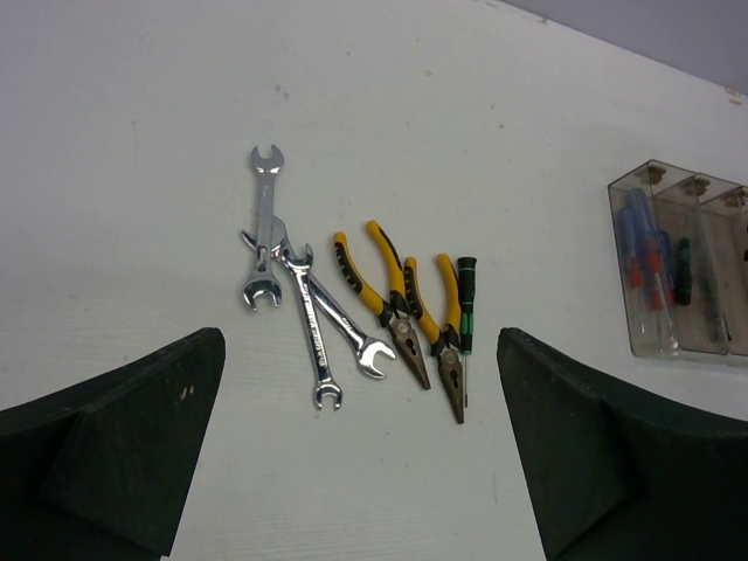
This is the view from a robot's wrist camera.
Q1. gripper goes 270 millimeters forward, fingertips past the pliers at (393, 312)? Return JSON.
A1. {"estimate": true}

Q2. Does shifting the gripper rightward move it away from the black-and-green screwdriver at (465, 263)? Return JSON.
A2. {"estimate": false}

